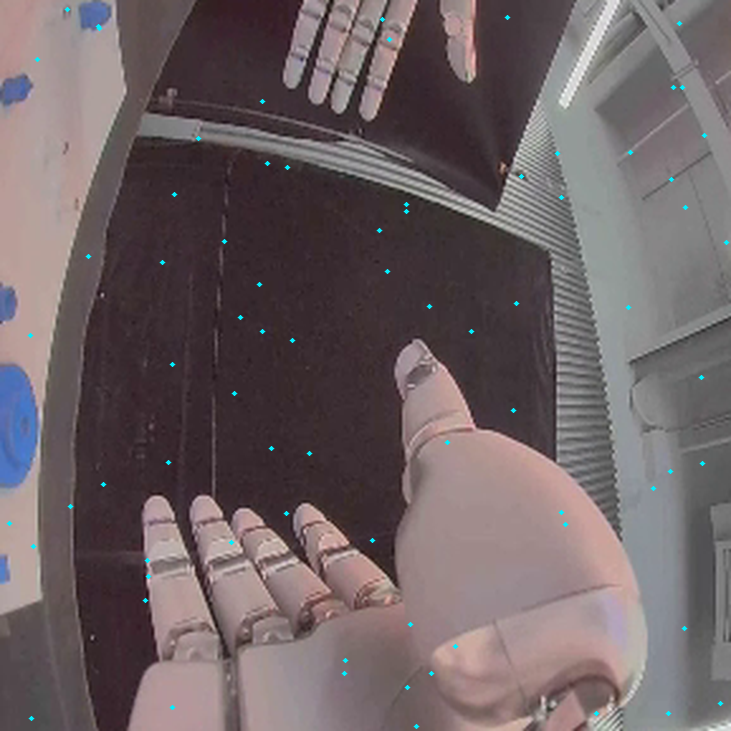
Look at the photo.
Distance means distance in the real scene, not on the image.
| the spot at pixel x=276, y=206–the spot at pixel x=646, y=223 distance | 8.4 feet |
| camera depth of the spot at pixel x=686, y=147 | 5.1 feet |
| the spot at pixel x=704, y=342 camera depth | 4.0 feet |
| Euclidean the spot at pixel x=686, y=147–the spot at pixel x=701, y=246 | 1.9 feet |
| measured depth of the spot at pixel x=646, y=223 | 6.2 feet |
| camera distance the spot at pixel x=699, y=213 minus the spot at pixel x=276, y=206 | 2.6 feet |
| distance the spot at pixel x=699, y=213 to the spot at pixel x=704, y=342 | 3.3 feet |
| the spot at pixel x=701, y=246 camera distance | 5.2 feet |
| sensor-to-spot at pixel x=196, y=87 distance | 2.6 feet |
